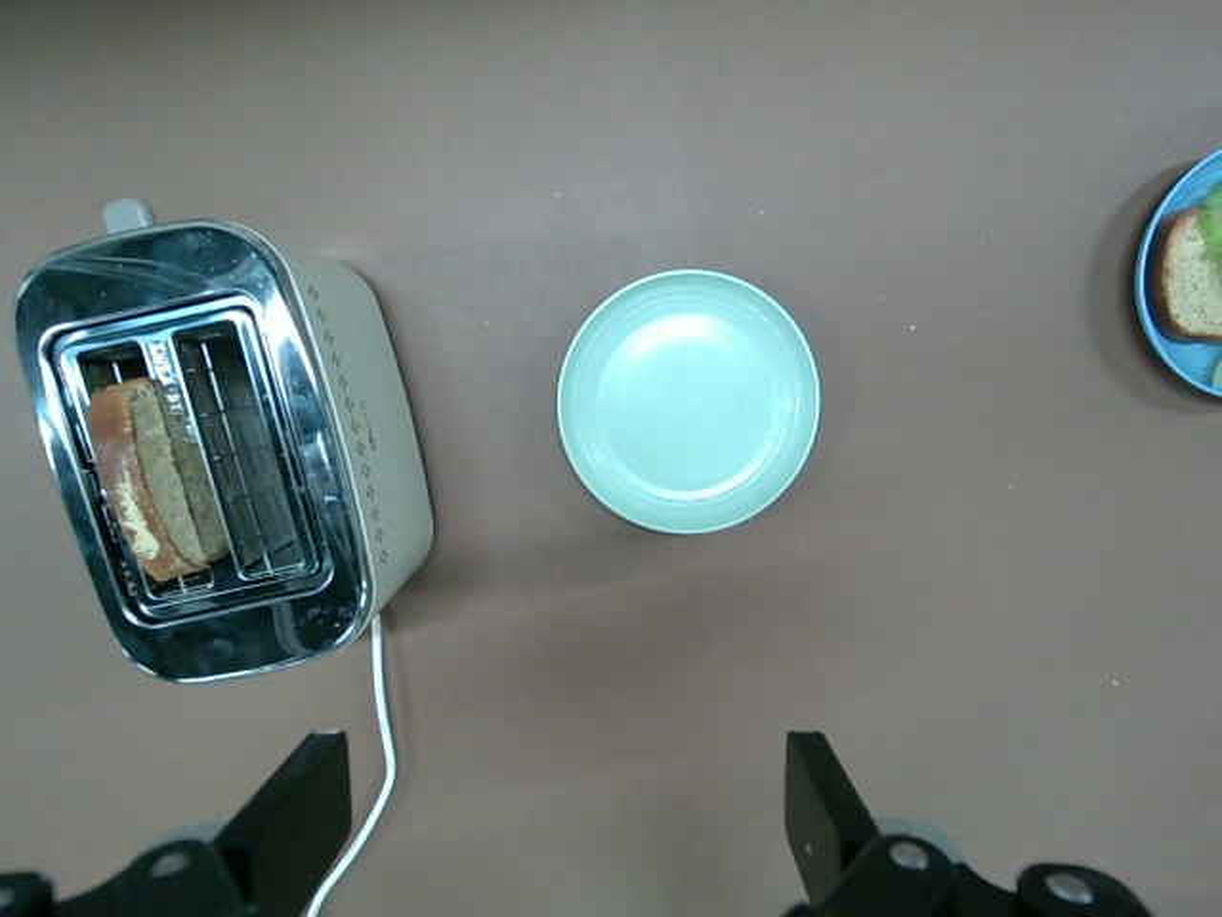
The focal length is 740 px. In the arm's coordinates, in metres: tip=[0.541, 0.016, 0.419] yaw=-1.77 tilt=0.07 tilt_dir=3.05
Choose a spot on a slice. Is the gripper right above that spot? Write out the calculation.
Slice: pixel (149, 463)
Going straight down, the gripper lands at: (599, 460)
Offset right in the image ≈ -0.217 m
Offset up in the image ≈ 0.035 m
Image right, in the arm's axes = (cos(yaw), sin(yaw)) = (cos(-1.77), sin(-1.77)) = (-0.198, -0.980)
Image up, in the arm's axes = (-sin(yaw), cos(yaw)) = (0.980, -0.198)
Move = offset right · image right + offset up · image up = -0.217 · (-0.198, -0.980) + 0.035 · (0.980, -0.198) = (0.077, 0.206) m
New position = tip + move = (0.541, 0.016) + (0.077, 0.206) = (0.618, 0.222) m
Distance to move = √(0.077² + 0.206²) = 0.220 m
Lined up (within 0.02 m)? 0.220 ≥ 0.02, so no
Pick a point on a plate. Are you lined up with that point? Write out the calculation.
Plate: pixel (690, 377)
Going straight down, the gripper lands at: (599, 460)
Offset right in the image ≈ 0.071 m
Offset up in the image ≈ 0.062 m
Image right, in the arm's axes = (cos(yaw), sin(yaw)) = (cos(-1.77), sin(-1.77)) = (-0.198, -0.980)
Image up, in the arm's axes = (-sin(yaw), cos(yaw)) = (0.980, -0.198)
Move = offset right · image right + offset up · image up = 0.071 · (-0.198, -0.980) + 0.062 · (0.980, -0.198) = (0.047, -0.082) m
New position = tip + move = (0.541, 0.016) + (0.047, -0.082) = (0.588, -0.066) m
Distance to move = √(0.047² + (-0.082)²) = 0.095 m
Lined up (within 0.02 m)? 0.095 ≥ 0.02, so no
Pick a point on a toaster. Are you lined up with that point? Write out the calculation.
Toaster: pixel (260, 335)
Going straight down, the gripper lands at: (599, 460)
Offset right in the image ≈ -0.176 m
Offset up in the image ≈ 0.096 m
Image right, in the arm's axes = (cos(yaw), sin(yaw)) = (cos(-1.77), sin(-1.77)) = (-0.198, -0.980)
Image up, in the arm's axes = (-sin(yaw), cos(yaw)) = (0.980, -0.198)
Move = offset right · image right + offset up · image up = -0.176 · (-0.198, -0.980) + 0.096 · (0.980, -0.198) = (0.129, 0.153) m
New position = tip + move = (0.541, 0.016) + (0.129, 0.153) = (0.670, 0.169) m
Distance to move = √(0.129² + 0.153²) = 0.200 m
Lined up (within 0.02 m)? 0.200 ≥ 0.02, so no
